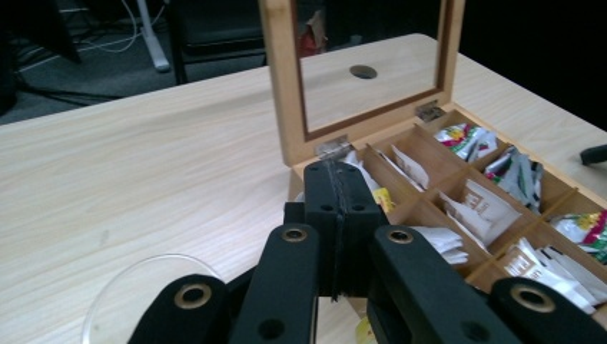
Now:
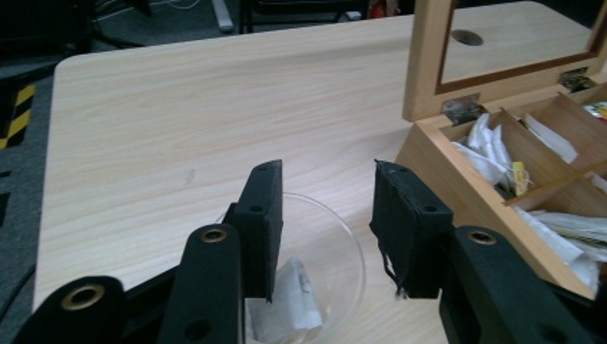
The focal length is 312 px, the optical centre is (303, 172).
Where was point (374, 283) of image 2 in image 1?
hidden
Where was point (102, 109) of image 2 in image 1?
[11, 182]
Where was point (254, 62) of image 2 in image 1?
[167, 117]
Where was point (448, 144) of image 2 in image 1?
hidden
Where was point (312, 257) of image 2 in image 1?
hidden
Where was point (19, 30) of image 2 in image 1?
out of view
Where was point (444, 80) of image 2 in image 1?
[311, 129]
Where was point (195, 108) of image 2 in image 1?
[109, 169]
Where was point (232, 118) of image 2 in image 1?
[146, 174]
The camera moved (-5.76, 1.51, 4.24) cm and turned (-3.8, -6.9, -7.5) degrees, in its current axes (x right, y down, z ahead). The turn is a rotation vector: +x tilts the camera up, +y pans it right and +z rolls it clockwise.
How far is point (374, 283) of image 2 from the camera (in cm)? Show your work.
Match in image 1: hidden, so can't triangulate
Estimated depth ≈ 22.7 cm
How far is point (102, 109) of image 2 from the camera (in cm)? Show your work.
Match in image 1: (11, 182)
Lens distortion: small
With the camera's turn undone = (11, 182) rotated by (3.8, 6.9, 7.5) degrees = (76, 129)
Parallax in x = 76 - 102 = -26 px
Pixels from centre = 76 - 303 = -227 px
Depth = (focal length * move right - pixels from centre * move ahead) / parallax = (312 * (-5.76) - (-227) * 4.24) / (-26) = (-1797.12 - (-962.48)) / (-26) = -834.64 / (-26) = 32.1 cm
